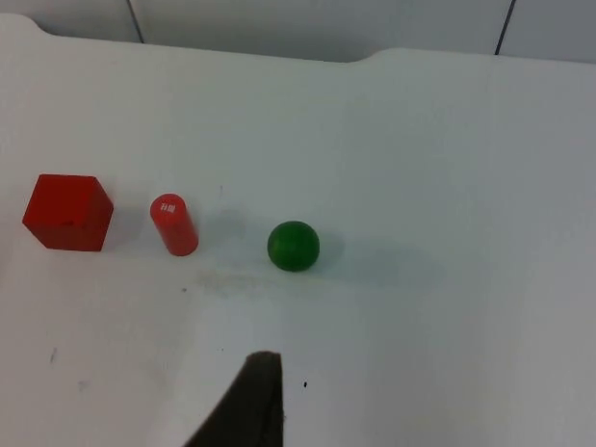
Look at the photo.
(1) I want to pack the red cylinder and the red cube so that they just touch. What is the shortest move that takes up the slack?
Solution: 56mm
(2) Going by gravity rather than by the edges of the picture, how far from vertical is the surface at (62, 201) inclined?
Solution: 89°
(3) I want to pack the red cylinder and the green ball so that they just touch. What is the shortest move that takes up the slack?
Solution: 65mm
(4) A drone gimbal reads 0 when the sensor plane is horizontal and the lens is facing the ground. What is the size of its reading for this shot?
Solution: 31°
